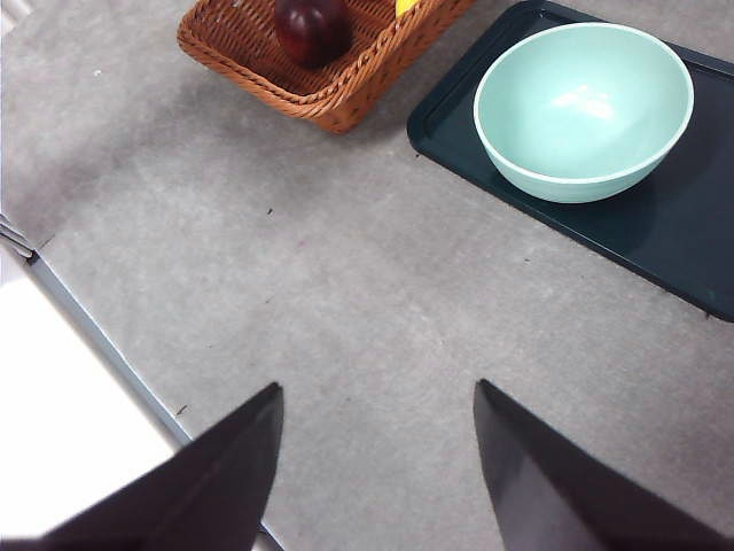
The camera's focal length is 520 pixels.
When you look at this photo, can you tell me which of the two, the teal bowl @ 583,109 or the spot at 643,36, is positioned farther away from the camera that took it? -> teal bowl @ 583,109
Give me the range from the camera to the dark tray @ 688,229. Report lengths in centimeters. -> 31.1
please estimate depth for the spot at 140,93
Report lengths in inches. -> 20.0
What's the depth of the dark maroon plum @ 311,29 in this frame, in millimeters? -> 404
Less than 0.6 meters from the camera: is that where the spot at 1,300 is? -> yes
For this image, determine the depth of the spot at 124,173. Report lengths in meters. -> 0.466
